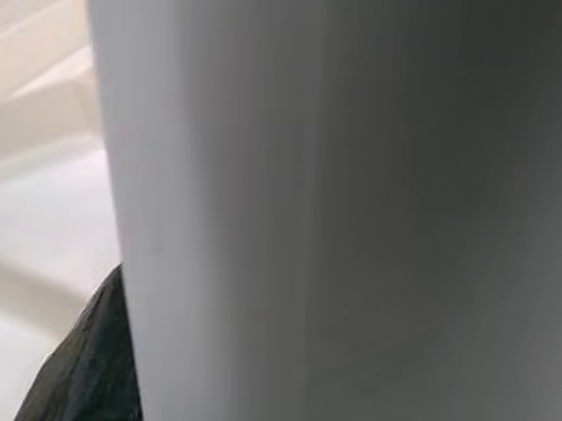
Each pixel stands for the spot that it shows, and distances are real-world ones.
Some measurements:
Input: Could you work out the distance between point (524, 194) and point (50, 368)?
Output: Taking depth into account, point (524, 194) and point (50, 368) are 5.3 centimetres apart.
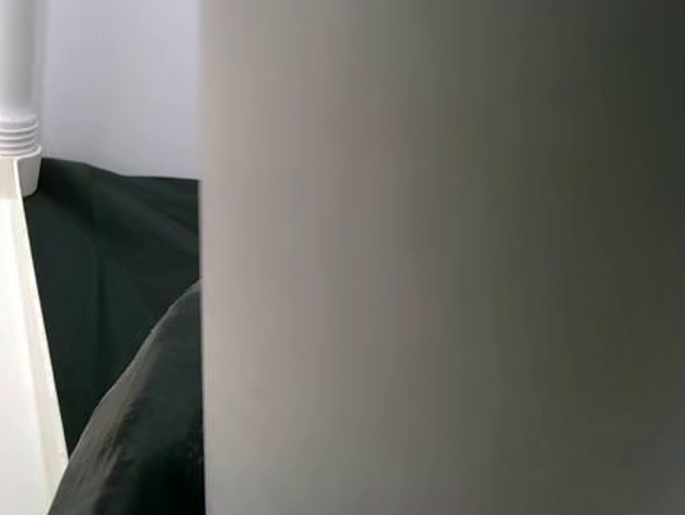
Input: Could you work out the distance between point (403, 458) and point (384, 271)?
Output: Taking depth into account, point (403, 458) and point (384, 271) are 2.0 centimetres apart.
